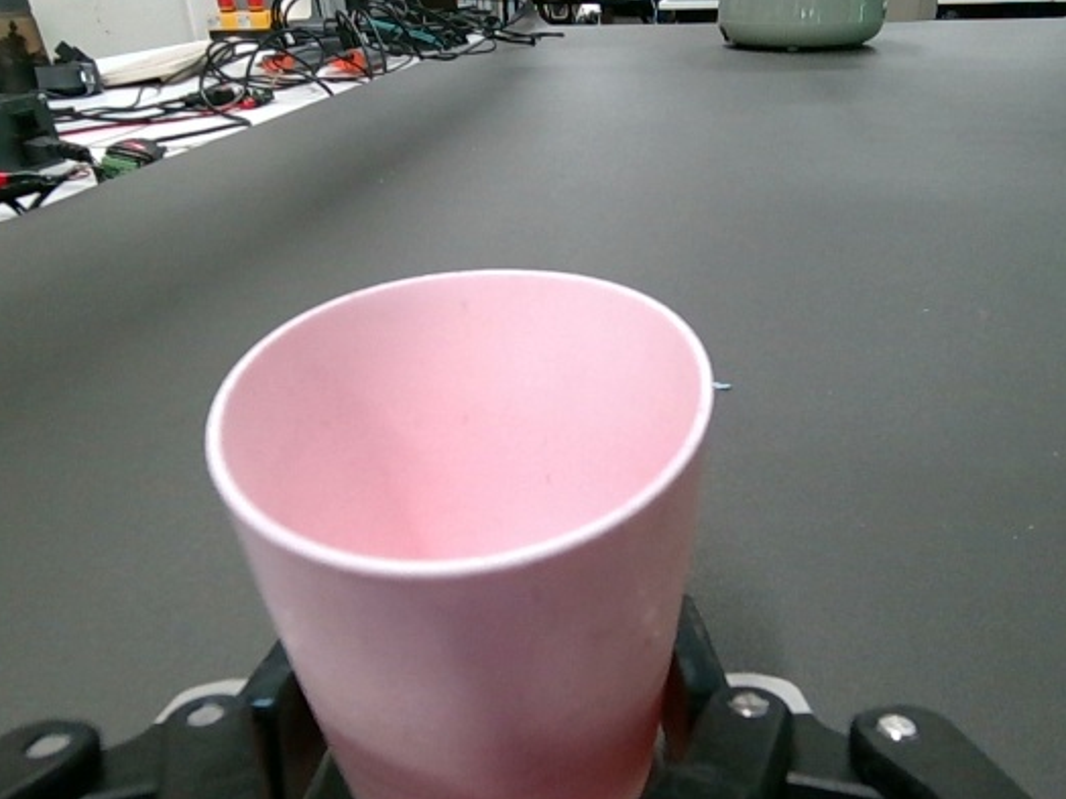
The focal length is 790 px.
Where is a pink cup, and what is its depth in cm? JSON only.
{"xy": [454, 458], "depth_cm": 15.3}
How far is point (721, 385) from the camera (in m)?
0.269
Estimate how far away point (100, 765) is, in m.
0.109
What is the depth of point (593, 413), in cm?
14.4
